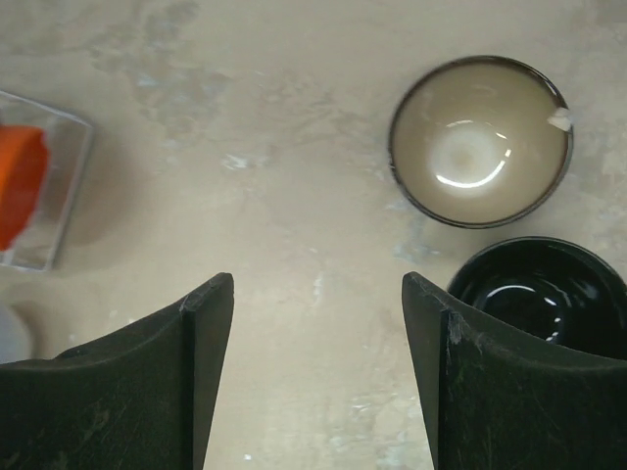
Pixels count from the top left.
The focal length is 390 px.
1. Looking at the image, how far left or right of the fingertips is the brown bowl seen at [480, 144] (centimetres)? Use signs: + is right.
+12.2
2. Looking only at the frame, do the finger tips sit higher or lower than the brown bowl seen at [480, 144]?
lower
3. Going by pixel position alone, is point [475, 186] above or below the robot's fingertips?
above
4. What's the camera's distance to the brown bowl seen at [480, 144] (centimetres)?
28.8
